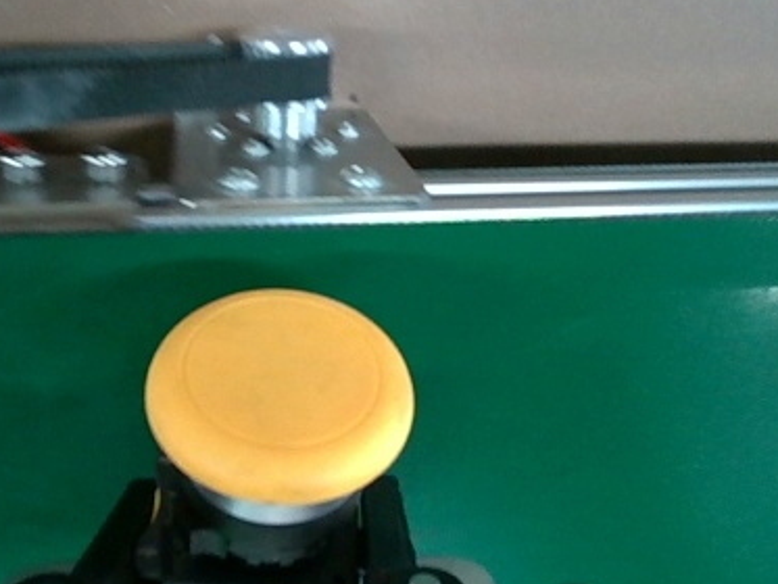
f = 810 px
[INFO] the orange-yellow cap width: 4.1 centimetres
